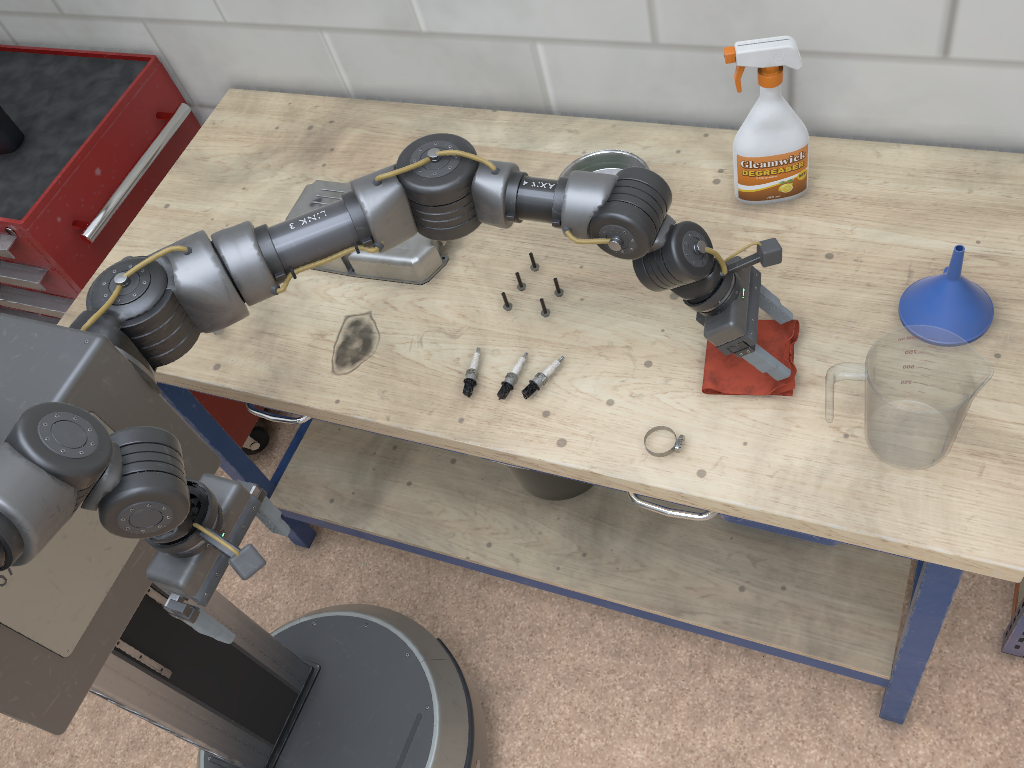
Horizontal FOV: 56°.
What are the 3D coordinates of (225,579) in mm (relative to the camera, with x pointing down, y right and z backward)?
(477, -699, -2338)

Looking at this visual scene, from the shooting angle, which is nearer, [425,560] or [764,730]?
[764,730]

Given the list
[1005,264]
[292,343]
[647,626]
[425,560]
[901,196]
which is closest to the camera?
[1005,264]

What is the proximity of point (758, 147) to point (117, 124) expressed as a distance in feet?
4.050

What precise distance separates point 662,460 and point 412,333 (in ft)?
1.449

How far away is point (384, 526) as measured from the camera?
203.4cm

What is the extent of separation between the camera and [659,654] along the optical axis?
78.75 inches

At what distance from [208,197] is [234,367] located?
417 millimetres

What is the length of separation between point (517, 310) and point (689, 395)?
0.300 metres

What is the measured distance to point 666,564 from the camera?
1.847 meters

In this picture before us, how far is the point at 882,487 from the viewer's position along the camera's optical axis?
114.6cm

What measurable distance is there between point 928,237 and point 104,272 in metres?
1.074

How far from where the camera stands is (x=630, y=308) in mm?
1382

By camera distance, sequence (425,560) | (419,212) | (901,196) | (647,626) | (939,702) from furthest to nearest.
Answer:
(425,560)
(647,626)
(939,702)
(901,196)
(419,212)

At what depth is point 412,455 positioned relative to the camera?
6.955ft

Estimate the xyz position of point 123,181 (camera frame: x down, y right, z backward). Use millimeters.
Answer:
(-387, -742, -1830)

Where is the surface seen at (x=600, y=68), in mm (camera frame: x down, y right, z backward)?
(-506, 142, -1537)

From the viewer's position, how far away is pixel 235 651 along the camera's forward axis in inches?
63.94

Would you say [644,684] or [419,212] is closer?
[419,212]

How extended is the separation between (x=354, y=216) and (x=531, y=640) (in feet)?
4.066

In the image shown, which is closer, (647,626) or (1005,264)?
(1005,264)

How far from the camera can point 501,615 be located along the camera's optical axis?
2127 mm

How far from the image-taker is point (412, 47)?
1.649 meters
